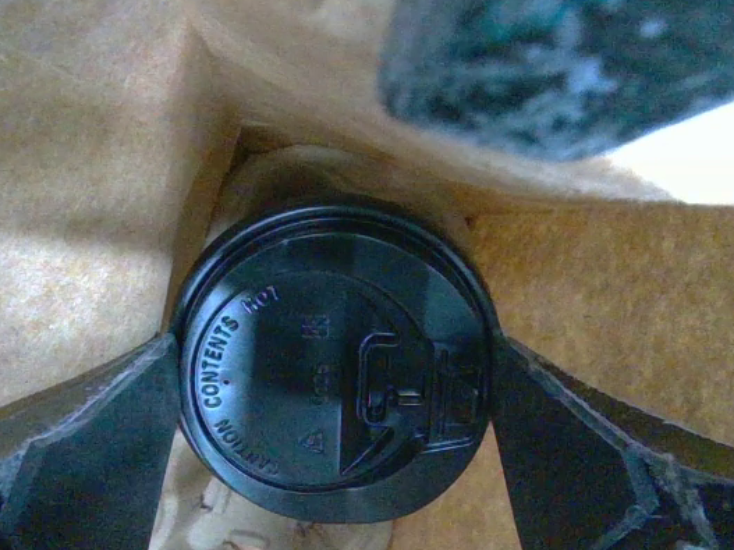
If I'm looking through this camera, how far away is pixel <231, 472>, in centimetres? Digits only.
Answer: 14.2
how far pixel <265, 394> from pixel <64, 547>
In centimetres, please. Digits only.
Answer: 6.2
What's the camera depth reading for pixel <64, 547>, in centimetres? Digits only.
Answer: 8.2
